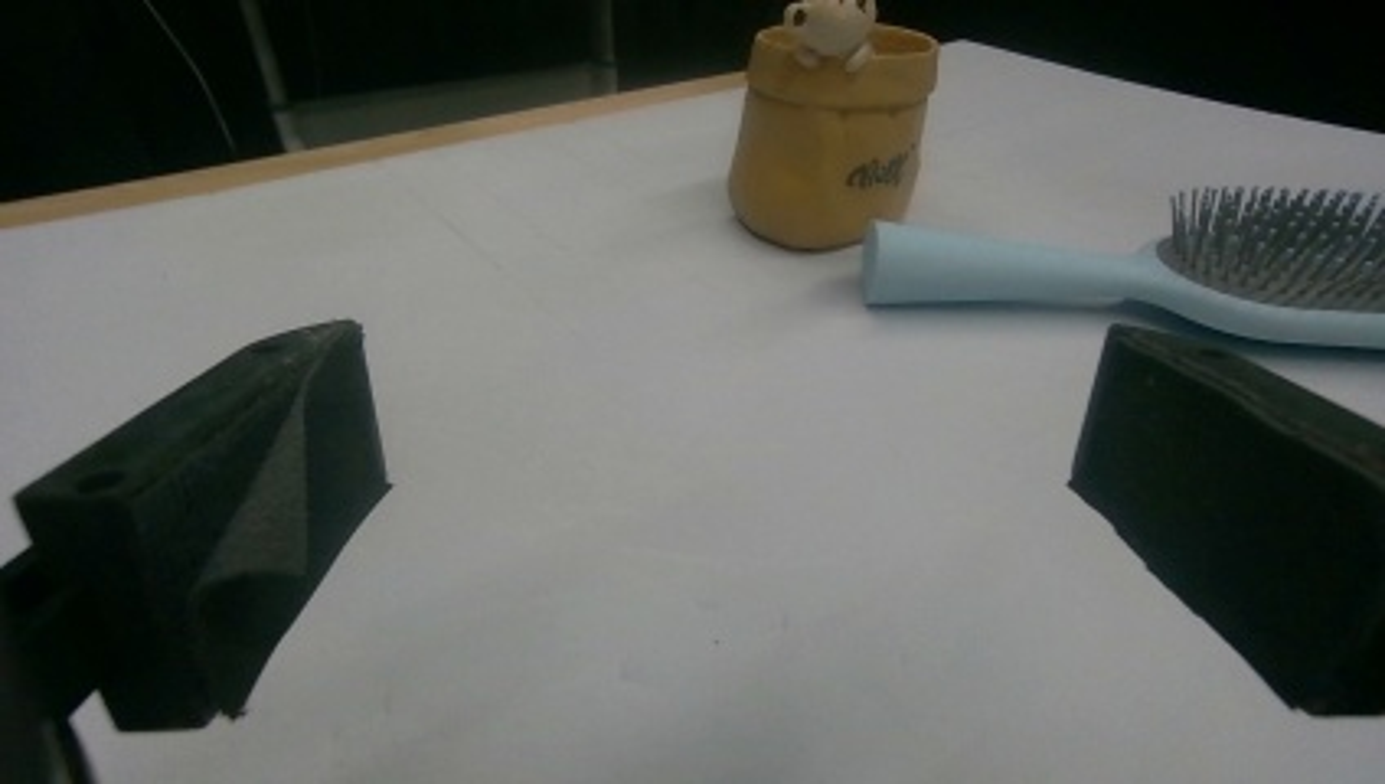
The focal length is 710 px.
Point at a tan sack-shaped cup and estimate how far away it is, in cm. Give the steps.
Position in the image: (824, 164)
Endpoints: (742, 118), (919, 150)
Apparent size = √((919 − 742)² + (150 − 118)²) = 180 px
Actual size ≈ 7.5 cm
Distance = focal length × actual size ÷ apparent size = 710 × 7.5 ÷ 180 = 29.6 cm
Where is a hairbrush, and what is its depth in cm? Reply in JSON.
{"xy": [1262, 269], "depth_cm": 25.6}
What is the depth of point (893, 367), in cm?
23.7
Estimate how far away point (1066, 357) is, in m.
0.243
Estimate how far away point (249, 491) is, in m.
0.064
